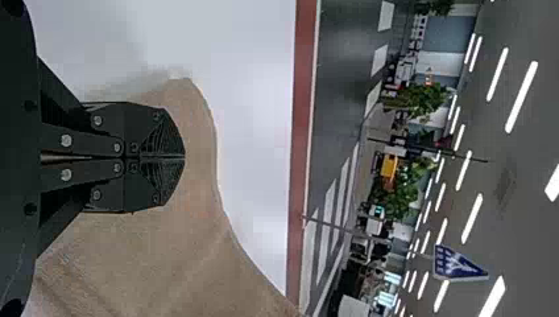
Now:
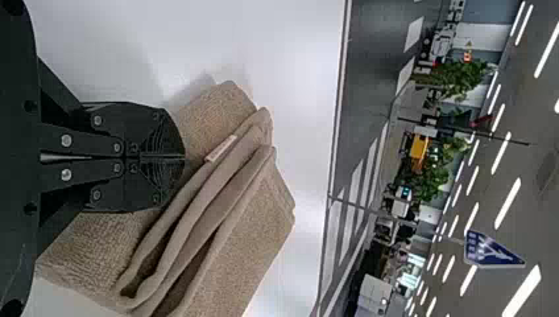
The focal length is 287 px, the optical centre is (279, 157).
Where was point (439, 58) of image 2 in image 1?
[404, 82]
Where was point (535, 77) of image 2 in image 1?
[488, 100]
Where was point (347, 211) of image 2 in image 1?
[322, 231]
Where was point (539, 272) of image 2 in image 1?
[504, 283]
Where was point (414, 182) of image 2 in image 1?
[386, 201]
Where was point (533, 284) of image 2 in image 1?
[499, 295]
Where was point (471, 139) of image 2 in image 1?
[437, 157]
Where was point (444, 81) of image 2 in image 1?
[409, 103]
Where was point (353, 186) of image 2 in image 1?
[328, 206]
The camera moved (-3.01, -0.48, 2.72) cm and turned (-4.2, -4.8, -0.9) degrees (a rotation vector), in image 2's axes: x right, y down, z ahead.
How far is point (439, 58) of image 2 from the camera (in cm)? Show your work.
Same point in image 1: (404, 82)
Lens distortion: small
Without the rotation = (404, 82) rotated by (4.2, 4.8, 0.9) degrees = (438, 58)
Disparity in x = 438 − 439 = -1 px, too small to triangulate
Depth ≈ 831.0 cm
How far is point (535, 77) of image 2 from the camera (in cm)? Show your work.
Same point in image 1: (488, 100)
Lens distortion: small
Without the rotation = (488, 100) rotated by (4.2, 4.8, 0.9) degrees = (533, 77)
Disparity in x = 533 − 535 = -2 px, too small to triangulate
Depth ≈ 656.9 cm
